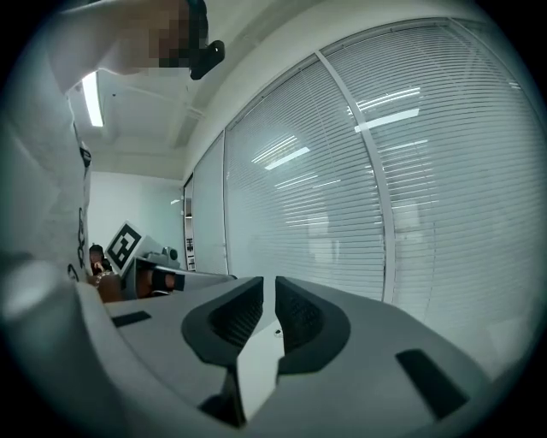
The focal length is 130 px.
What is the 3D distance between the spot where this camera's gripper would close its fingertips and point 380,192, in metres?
0.457

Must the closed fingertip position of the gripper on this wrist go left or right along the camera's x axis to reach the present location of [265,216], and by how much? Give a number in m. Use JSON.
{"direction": "left", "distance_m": 0.042}

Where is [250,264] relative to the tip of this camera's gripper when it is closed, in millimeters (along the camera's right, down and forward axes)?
(-148, 275, 732)

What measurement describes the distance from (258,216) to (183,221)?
250.1 cm

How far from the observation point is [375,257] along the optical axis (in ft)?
1.278

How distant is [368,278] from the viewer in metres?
0.398

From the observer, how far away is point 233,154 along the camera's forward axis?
1.016 metres

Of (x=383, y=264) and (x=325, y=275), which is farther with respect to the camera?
(x=325, y=275)

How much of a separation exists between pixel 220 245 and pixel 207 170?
918 mm

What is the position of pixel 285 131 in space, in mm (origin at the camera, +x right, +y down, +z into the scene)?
(66, -490, 664)

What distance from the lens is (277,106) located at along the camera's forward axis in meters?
0.702

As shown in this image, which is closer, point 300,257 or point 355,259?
point 355,259

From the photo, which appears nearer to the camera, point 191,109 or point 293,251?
point 293,251

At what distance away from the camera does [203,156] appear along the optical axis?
5.071ft

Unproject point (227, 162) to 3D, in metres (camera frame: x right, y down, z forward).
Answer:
(-0.411, -0.479, 1.073)

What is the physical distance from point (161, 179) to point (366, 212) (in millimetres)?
3394

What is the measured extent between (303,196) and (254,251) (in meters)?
0.474

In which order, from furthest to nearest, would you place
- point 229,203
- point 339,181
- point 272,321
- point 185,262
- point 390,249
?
point 185,262 → point 229,203 → point 272,321 → point 339,181 → point 390,249

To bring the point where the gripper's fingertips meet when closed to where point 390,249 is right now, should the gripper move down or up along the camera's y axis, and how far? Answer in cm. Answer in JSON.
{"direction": "down", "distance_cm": 5.4}

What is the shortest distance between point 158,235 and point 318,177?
3119 millimetres

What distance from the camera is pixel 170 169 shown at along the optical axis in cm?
235.6

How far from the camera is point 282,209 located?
0.676 m

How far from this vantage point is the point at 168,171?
2339 mm

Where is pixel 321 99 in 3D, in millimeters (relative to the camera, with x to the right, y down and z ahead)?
(247, -599, 504)

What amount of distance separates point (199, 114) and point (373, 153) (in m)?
2.577

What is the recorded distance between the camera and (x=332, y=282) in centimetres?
49.4

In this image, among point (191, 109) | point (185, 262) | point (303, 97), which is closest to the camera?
point (303, 97)
